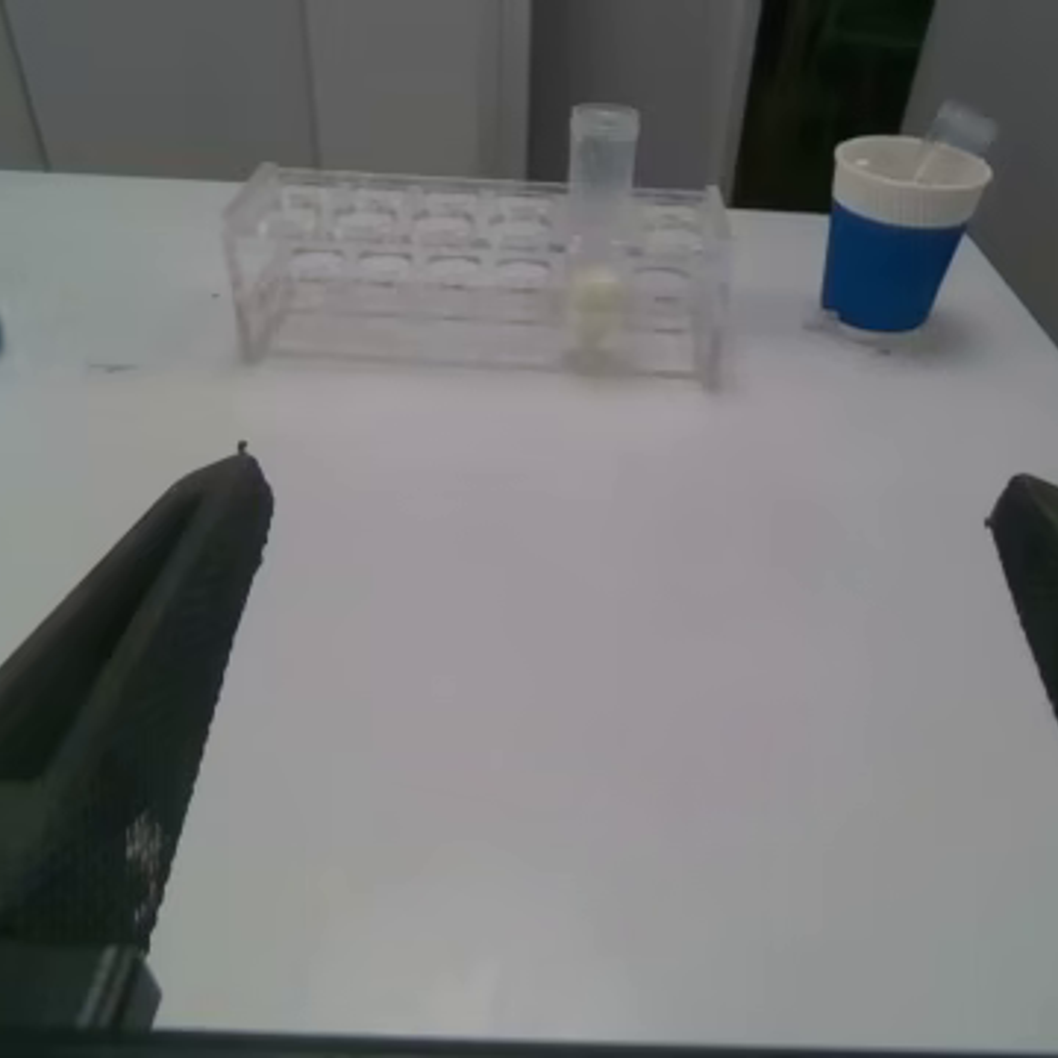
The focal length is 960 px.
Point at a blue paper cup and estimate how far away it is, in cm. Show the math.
Location: (900, 177)
Edge pixels: (896, 330), (915, 140)
Span in the image = sqrt((915 - 896)^2 + (330 - 140)^2) = 191 px
Actual span: about 10.0 cm
Depth = focal length * actual span / span in the image = 960 * 10.0 / 191 = 50.3 cm
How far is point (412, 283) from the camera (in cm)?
47.1
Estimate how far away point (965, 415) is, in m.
0.464
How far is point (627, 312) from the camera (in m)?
0.468
